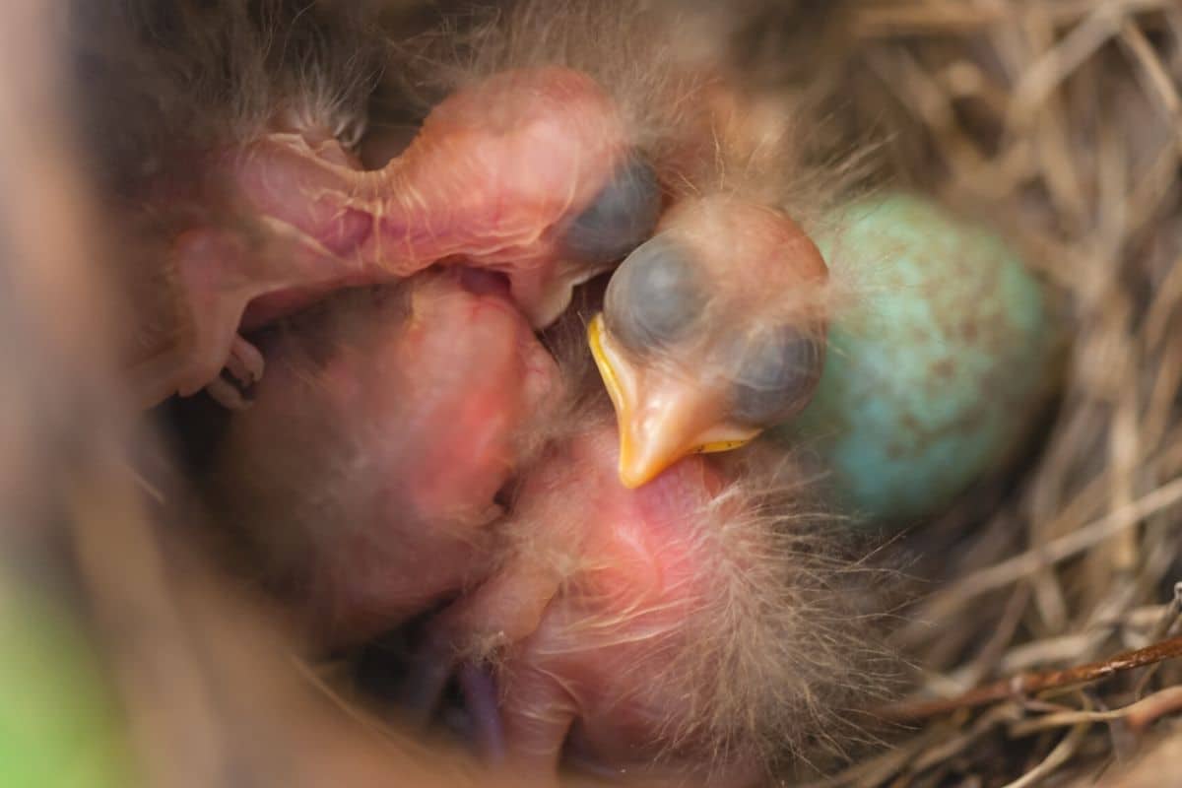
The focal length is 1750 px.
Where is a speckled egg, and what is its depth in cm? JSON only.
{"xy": [926, 360], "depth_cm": 11.5}
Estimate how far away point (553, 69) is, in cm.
11.0
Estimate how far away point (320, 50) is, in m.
0.110
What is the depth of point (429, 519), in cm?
10.4
